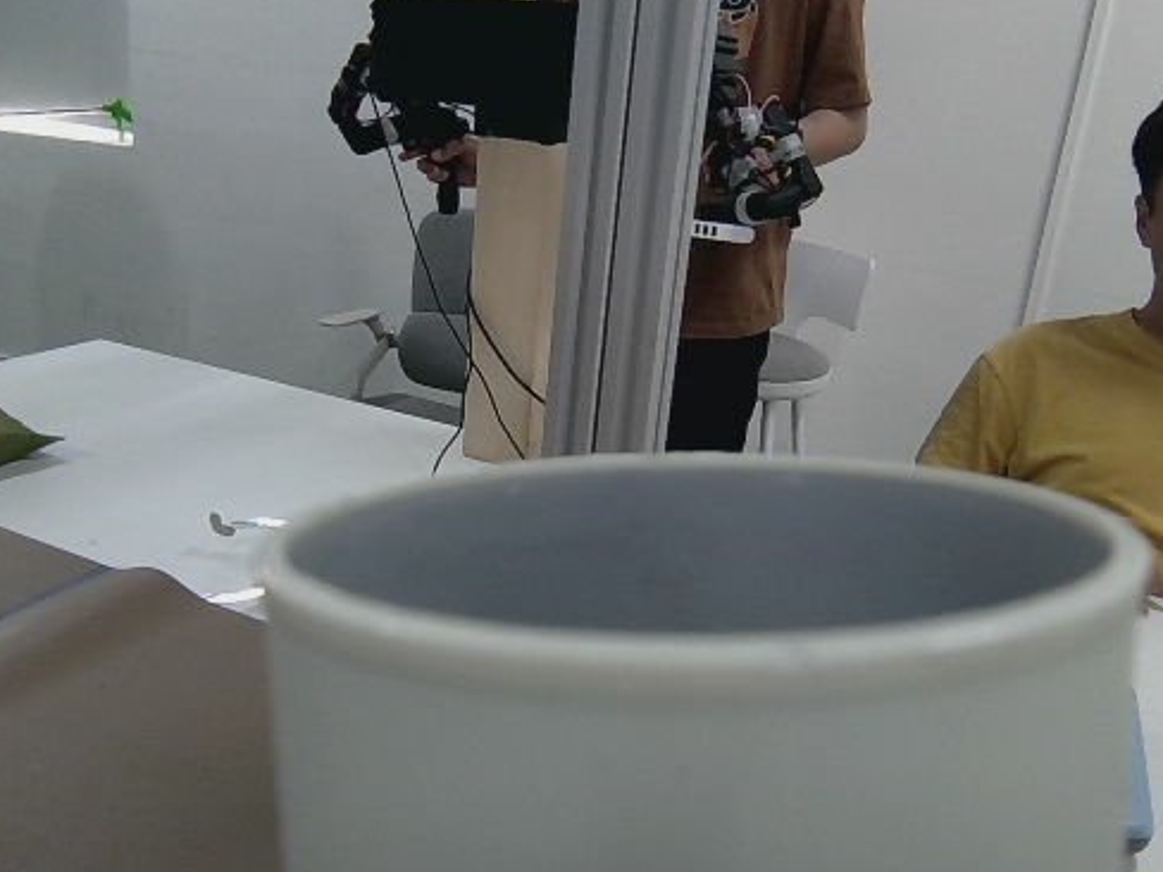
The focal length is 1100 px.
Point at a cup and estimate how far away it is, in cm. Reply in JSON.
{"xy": [651, 732], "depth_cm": 10.0}
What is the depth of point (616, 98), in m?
0.530
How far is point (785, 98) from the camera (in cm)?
164.7
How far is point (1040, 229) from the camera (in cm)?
225.5
